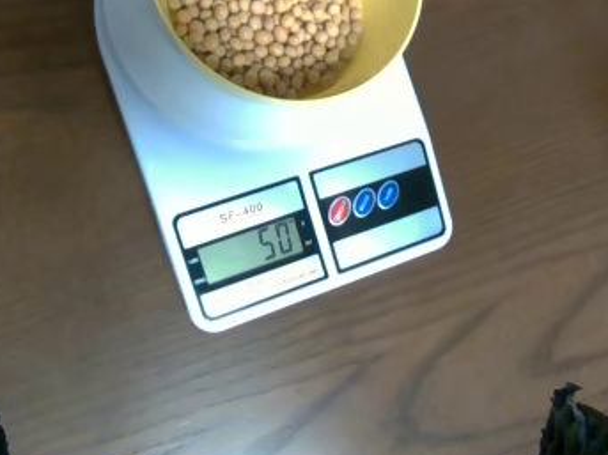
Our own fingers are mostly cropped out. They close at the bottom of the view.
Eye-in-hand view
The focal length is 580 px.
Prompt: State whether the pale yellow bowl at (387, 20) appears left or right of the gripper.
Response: Right

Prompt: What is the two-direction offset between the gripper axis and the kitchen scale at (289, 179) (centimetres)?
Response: Right 0.7 cm, down 3.3 cm

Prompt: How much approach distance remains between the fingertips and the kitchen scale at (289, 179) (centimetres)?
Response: 20.4 cm

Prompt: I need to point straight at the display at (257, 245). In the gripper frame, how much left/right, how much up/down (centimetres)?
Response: Left 0.9 cm, down 6.1 cm

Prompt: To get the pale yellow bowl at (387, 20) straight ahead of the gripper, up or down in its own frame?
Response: Up

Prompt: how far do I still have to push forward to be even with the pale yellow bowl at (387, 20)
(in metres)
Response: 0.211 m

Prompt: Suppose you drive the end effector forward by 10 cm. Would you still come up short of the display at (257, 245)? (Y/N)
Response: Y

